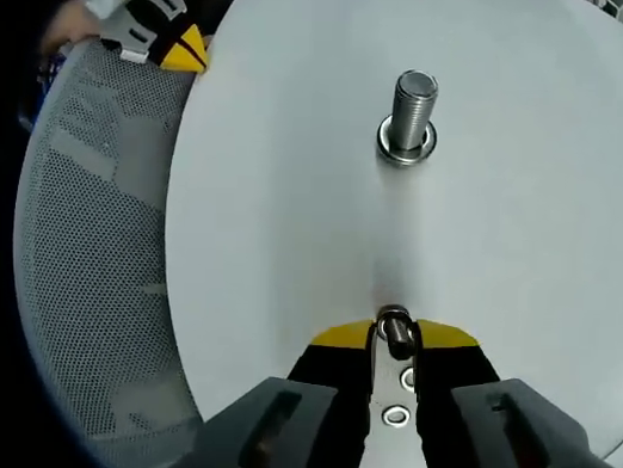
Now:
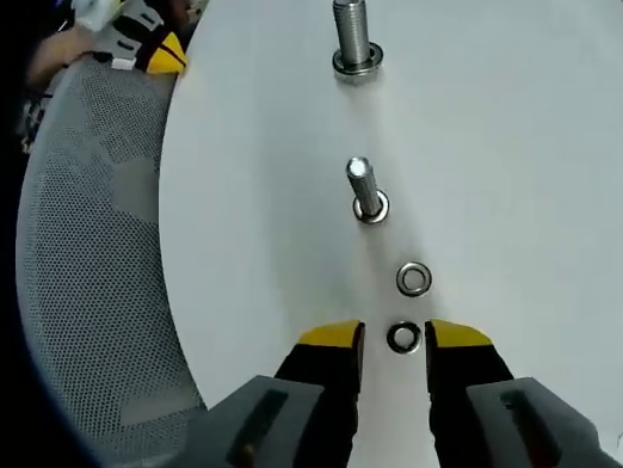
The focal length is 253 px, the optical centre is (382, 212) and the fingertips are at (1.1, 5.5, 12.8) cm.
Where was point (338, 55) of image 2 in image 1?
[386, 128]
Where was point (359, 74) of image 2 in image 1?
[404, 163]
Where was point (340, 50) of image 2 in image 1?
[390, 126]
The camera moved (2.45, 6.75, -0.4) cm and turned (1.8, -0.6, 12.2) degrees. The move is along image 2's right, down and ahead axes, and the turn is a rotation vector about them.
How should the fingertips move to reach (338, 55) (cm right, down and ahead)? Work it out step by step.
In image 1: (386, 128)
Lens distortion: too large to triangulate
Depth by eye ≈ 15.6 cm
Right of the camera ≈ -3.2 cm
Down from the camera ≈ -11.4 cm
Offset = (right, down, depth) − fingertips = (-3.2, -11.4, 15.6) − (1.1, 5.5, 12.8) = (-4.3, -16.9, 2.8) cm
Between the fingers? no
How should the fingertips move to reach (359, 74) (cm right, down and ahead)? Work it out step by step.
In image 1: (404, 163)
Lens distortion: too large to triangulate
Depth by eye ≈ 15.5 cm
Right of the camera ≈ -1.5 cm
Down from the camera ≈ -9.5 cm
Offset = (right, down, depth) − fingertips = (-1.5, -9.5, 15.5) − (1.1, 5.5, 12.8) = (-2.6, -15.0, 2.7) cm
Between the fingers? no
